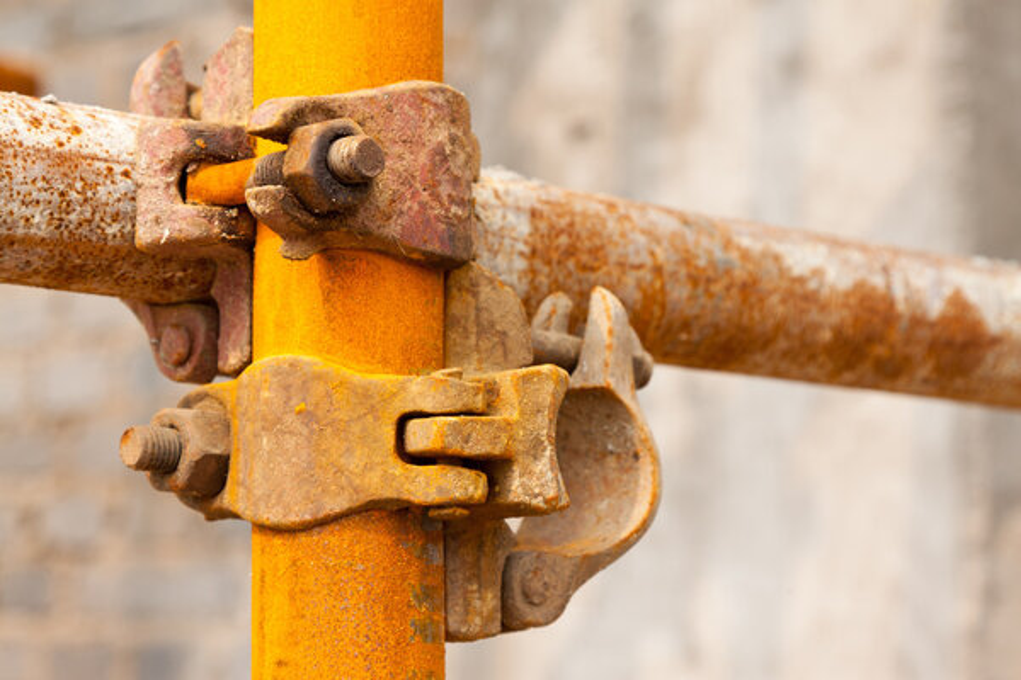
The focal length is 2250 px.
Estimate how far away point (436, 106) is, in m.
0.577
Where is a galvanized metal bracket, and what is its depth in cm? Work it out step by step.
Pixel: (443, 447)
Edge pixels: (121, 442), (652, 453)
Apparent size = sqrt((652 - 121)^2 + (453 - 442)^2) = 531 px
Real size: about 13.5 cm
Distance from the camera = focal length * real size / apparent size = 2250 * 13.5 / 531 = 57.2 cm
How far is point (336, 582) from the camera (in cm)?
55.7
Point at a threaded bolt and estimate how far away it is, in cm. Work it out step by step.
Pixel: (152, 447)
Edge pixels: (121, 446), (182, 449)
Apparent size = sqrt((182 - 121)^2 + (449 - 446)^2) = 61 px
Real size: about 1.6 cm
Distance from the camera = focal length * real size / apparent size = 2250 * 1.6 / 61 = 59.0 cm
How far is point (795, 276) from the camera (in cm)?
73.7
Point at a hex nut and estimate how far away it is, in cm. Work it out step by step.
Pixel: (317, 167)
Edge pixels: (313, 123), (327, 213)
Apparent size = sqrt((327 - 313)^2 + (213 - 123)^2) = 91 px
Real size: about 2.2 cm
Distance from the camera = focal length * real size / apparent size = 2250 * 2.2 / 91 = 54.4 cm
